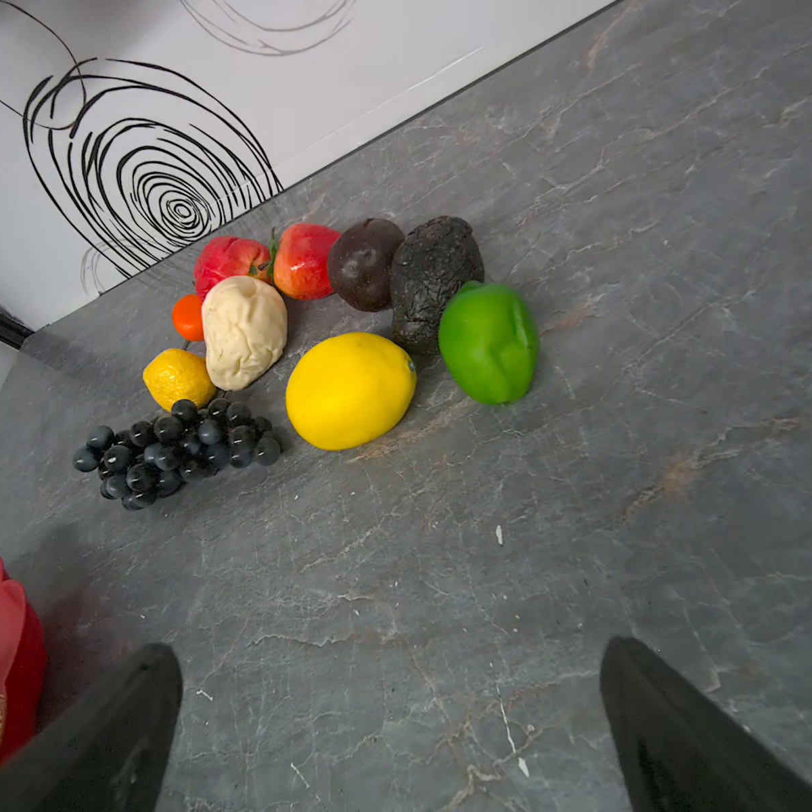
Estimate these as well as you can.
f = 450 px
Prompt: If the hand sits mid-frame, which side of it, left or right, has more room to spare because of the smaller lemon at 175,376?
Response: right

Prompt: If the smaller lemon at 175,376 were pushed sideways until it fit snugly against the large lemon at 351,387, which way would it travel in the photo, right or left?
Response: right

